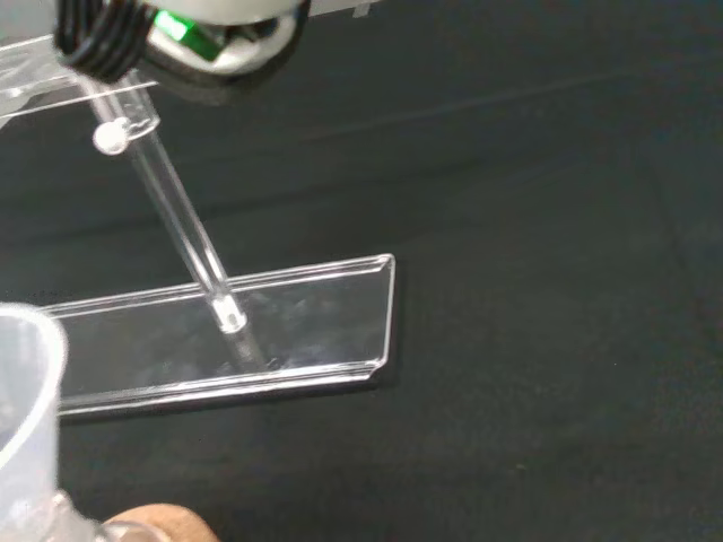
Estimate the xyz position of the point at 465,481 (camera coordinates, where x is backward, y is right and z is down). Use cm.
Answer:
(-31.4, 4.6, 9.5)

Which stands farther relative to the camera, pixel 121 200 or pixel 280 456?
pixel 121 200

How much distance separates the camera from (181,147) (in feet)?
2.20

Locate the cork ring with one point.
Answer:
(147,526)

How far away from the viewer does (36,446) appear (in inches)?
7.85

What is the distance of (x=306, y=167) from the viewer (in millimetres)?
577

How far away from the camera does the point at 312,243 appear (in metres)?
0.49

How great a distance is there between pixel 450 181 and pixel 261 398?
0.22m

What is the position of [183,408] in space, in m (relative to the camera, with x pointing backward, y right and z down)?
(-0.396, -0.104, 0.078)

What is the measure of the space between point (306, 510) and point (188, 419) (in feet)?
0.33

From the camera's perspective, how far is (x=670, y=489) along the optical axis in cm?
28.7

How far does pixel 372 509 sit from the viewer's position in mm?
316

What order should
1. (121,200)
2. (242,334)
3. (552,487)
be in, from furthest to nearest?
(121,200), (242,334), (552,487)

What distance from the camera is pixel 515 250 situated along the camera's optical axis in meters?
0.43

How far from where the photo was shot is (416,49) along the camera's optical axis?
0.70 m

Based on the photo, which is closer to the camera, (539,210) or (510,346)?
(510,346)

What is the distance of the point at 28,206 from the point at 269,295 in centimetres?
33.3

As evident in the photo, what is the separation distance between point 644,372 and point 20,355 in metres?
0.27
